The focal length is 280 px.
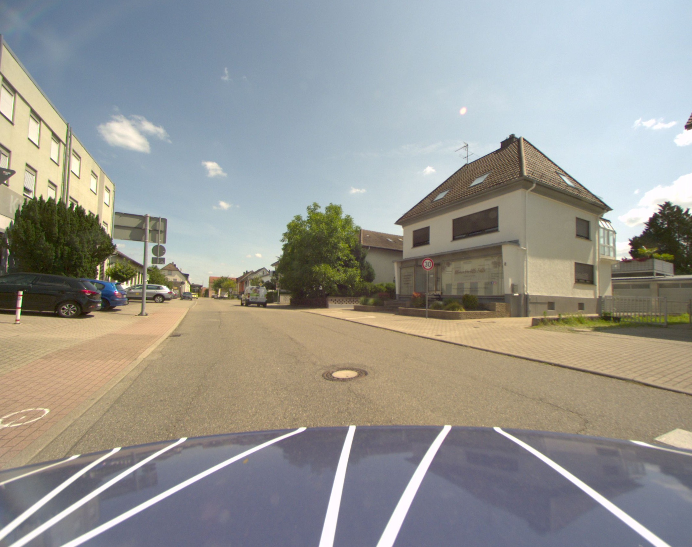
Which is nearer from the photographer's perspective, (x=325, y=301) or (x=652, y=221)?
(x=325, y=301)

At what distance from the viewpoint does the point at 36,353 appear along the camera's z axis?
6.05 m

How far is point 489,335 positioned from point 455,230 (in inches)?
461

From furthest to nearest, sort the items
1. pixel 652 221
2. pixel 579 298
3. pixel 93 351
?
pixel 652 221
pixel 579 298
pixel 93 351

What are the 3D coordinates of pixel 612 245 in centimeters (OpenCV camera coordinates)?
(1910, -202, 1965)

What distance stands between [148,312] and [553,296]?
22.8 m

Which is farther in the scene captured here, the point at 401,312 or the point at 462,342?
the point at 401,312

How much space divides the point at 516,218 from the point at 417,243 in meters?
8.18

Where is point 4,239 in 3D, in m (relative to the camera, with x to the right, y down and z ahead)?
(-15.61, -1.53, 13.46)

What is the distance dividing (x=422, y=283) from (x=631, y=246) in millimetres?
69466

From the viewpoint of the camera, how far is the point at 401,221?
23.7m

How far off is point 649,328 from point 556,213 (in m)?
8.29

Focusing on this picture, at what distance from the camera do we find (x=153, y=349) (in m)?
7.49

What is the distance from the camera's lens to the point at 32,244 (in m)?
13.2

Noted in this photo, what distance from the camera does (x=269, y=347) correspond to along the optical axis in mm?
7746

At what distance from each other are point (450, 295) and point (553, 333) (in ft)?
31.0

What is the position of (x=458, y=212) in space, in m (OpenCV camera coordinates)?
(7.69, -4.10, 19.01)

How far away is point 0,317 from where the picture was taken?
9.74 metres

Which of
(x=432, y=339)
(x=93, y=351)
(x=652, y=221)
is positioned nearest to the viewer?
(x=93, y=351)

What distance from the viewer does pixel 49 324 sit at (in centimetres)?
943

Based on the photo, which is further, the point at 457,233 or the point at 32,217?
the point at 457,233

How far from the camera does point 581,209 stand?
1777cm

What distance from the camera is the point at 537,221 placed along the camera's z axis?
15641 mm
